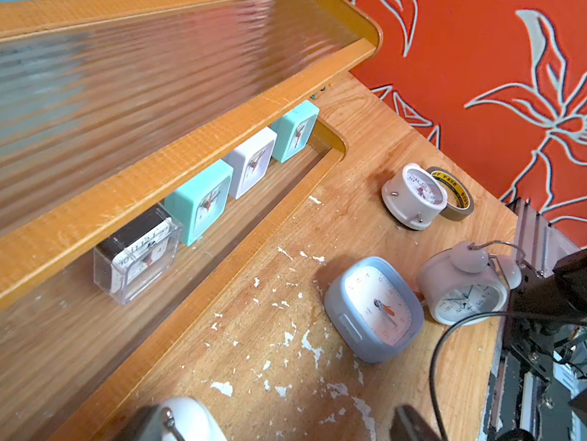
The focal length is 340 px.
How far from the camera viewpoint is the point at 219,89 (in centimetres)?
24.2

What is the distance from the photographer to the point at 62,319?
249mm

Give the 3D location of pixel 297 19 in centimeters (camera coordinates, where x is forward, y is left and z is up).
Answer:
(38.0, -0.3, 20.6)

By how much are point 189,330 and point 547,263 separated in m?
0.663

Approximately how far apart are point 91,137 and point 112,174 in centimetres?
2.4

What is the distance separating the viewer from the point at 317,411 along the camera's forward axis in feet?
0.989

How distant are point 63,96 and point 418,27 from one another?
0.745m

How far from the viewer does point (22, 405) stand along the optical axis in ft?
0.694

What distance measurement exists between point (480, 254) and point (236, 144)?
11.51 inches

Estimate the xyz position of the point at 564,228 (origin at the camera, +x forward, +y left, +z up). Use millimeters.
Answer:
(755, -564, -16)

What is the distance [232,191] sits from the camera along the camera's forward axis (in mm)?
363

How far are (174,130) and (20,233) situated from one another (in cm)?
10.0

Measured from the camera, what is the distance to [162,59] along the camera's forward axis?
232mm

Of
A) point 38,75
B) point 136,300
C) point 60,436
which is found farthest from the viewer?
point 136,300

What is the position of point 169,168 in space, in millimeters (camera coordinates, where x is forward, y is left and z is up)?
(174, 65, 25)

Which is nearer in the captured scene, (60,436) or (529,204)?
(60,436)

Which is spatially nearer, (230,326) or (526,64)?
(230,326)

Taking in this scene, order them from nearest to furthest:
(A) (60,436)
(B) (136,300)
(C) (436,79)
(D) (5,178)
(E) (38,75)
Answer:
1. (D) (5,178)
2. (E) (38,75)
3. (A) (60,436)
4. (B) (136,300)
5. (C) (436,79)

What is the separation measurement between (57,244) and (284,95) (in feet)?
0.623

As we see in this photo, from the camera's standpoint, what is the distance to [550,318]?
483 millimetres

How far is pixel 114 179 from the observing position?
156mm

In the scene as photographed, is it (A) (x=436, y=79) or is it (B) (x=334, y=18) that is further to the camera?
(A) (x=436, y=79)

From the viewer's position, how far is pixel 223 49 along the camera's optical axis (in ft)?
0.902
